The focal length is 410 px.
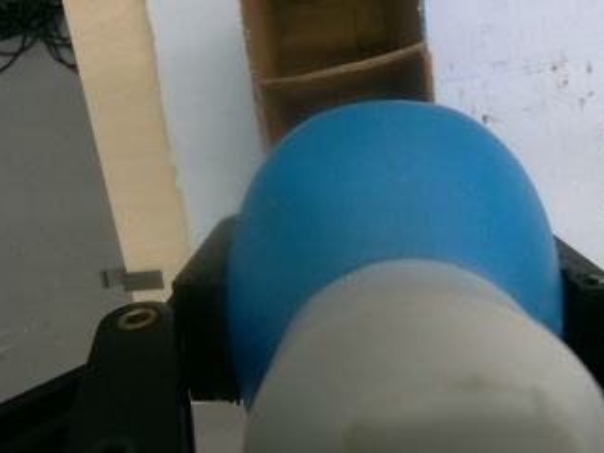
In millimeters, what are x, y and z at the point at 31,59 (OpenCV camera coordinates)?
(-706, -437, 1124)

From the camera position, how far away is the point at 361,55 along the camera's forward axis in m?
0.372

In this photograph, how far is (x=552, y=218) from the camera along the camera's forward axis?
1.245 ft

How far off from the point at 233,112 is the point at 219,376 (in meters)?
0.350

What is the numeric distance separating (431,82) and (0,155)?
1.294 m

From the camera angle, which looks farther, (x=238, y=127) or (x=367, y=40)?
(x=238, y=127)

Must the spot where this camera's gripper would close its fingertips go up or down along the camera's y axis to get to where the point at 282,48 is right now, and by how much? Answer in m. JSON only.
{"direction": "up", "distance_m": 0.170}

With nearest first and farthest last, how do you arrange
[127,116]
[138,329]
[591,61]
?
[138,329], [591,61], [127,116]

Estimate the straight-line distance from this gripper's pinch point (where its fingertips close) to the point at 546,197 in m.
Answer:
0.345

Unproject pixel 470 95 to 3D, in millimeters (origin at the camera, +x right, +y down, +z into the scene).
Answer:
(159, -123, 372)

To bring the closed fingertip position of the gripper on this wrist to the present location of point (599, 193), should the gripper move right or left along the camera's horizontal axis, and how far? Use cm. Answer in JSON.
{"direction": "right", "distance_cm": 26.8}

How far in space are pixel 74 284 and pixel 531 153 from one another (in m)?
1.199

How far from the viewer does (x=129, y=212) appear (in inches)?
17.69

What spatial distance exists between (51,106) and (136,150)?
2.902 ft

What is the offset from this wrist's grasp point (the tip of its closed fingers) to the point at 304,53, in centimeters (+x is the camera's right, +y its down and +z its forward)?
(-1.6, -16.7, 26.6)

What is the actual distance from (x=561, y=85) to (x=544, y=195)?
103mm

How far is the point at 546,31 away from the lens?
35.6cm

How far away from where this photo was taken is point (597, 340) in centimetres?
8.5

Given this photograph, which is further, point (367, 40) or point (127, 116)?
point (127, 116)

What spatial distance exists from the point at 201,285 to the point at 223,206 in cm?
33.9

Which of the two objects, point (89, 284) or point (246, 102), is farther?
point (89, 284)

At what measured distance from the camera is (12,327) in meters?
1.231

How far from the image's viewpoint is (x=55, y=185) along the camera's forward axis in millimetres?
1156

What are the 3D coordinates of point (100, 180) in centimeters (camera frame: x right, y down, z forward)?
(-53.3, -12.3, 113.3)

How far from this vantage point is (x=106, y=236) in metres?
1.155

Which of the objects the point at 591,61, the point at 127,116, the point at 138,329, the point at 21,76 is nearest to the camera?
the point at 138,329

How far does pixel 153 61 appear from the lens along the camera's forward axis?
1.370 ft
